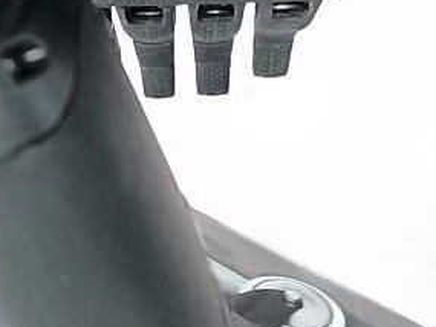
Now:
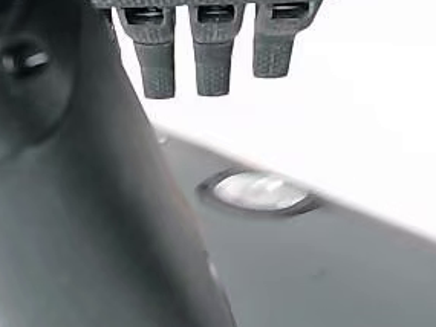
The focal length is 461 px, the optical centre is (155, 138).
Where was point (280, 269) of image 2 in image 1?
hidden
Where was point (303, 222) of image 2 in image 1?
hidden
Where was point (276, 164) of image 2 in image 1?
hidden
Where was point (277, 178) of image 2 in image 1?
hidden
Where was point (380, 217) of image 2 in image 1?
hidden
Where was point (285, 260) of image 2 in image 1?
hidden
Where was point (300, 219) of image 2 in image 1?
hidden
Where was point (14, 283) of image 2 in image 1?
on the gripper
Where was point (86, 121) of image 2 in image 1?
on the gripper
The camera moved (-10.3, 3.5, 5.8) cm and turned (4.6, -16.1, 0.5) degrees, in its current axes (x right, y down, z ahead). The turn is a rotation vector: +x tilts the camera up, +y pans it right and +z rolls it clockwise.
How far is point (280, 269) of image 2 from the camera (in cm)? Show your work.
In image 1: hidden, so can't triangulate
Depth ≈ 54.4 cm
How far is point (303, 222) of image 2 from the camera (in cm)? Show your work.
In image 1: hidden, so can't triangulate
Depth ≈ 65.1 cm
